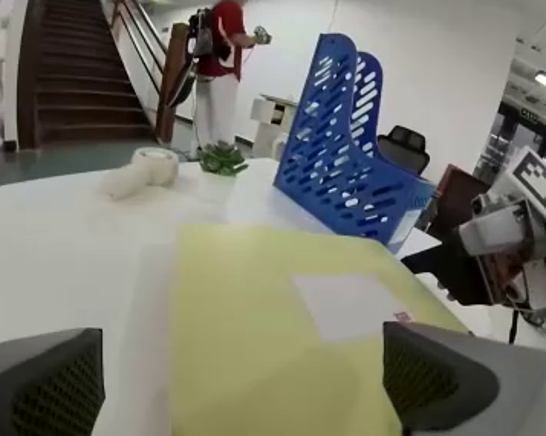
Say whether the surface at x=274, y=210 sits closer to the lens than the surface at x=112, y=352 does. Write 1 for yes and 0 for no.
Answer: 0
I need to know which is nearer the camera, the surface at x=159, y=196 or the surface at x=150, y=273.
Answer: the surface at x=150, y=273
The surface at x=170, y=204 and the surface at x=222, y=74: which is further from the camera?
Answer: the surface at x=222, y=74
